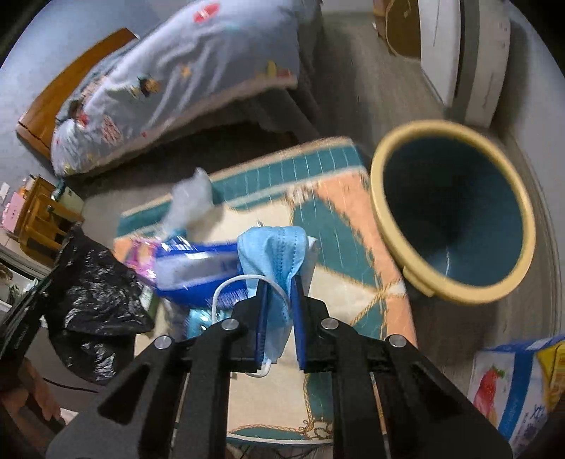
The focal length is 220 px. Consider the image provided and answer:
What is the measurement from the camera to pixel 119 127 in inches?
23.61

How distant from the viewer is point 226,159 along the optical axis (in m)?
0.730

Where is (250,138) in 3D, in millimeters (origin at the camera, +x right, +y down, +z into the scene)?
(-105, -338, 741)

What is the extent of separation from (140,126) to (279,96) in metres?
0.501

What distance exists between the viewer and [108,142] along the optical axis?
0.672m

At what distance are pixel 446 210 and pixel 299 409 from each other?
42.8cm

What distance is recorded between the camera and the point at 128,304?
158 millimetres

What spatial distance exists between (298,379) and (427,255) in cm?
37.7

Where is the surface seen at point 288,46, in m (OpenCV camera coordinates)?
(0.017, -0.346, 0.296)

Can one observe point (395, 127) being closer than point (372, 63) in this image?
Yes

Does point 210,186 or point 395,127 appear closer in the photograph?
point 210,186

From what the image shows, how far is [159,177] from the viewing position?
836 mm

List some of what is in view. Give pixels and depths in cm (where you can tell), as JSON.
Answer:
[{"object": "yellow-rimmed bin", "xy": [452, 212], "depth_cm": 33.4}, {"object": "blue wipes packet", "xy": [198, 268], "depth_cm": 22.3}, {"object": "blue face mask", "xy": [274, 251], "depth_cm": 12.1}, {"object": "clear plastic bag", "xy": [192, 203]}]

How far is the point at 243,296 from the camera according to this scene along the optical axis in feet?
0.742

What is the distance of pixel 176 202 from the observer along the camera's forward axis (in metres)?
0.293

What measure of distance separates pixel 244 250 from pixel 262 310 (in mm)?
47

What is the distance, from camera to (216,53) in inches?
12.73
